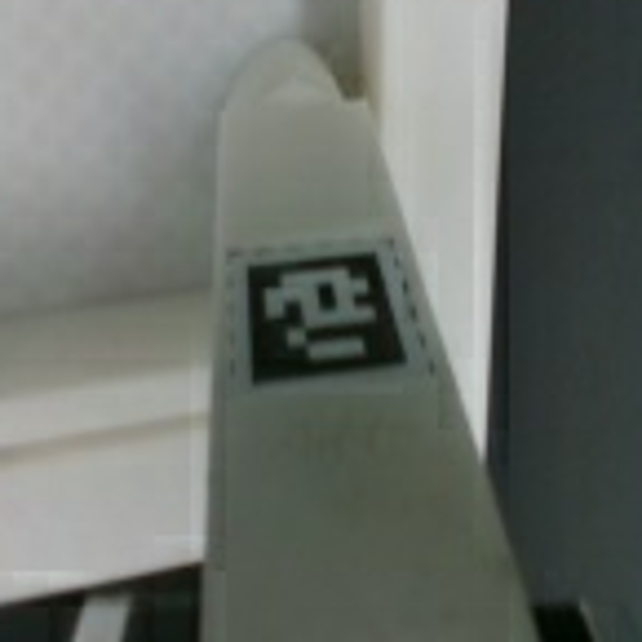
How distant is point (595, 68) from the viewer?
18.8 cm

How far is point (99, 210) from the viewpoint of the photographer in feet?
0.572

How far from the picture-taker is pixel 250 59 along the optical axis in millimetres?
171

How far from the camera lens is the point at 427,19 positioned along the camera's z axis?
15.1cm

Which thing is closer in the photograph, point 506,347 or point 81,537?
point 81,537

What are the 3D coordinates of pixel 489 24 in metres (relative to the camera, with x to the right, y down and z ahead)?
(0.037, -0.037, 0.153)

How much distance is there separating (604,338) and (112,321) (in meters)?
0.140

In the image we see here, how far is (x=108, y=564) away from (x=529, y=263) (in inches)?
4.79

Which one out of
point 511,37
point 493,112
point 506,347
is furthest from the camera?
point 506,347

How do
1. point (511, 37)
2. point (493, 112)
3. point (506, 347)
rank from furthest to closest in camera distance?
point (506, 347), point (511, 37), point (493, 112)

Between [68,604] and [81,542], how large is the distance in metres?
0.043

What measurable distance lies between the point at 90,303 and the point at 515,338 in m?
0.119

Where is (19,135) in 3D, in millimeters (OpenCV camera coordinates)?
(-73, -25, 167)

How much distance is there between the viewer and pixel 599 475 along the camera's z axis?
221 millimetres

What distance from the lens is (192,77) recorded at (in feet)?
0.559

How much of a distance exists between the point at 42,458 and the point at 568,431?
150mm

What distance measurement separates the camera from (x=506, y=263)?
0.650 feet

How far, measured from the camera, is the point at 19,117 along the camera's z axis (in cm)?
16.6

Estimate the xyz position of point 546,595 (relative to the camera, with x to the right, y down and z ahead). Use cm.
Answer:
(7.3, 5.0, 22.9)

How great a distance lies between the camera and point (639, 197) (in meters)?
0.200

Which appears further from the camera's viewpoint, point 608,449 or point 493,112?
point 608,449

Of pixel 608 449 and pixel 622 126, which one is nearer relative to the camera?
pixel 622 126
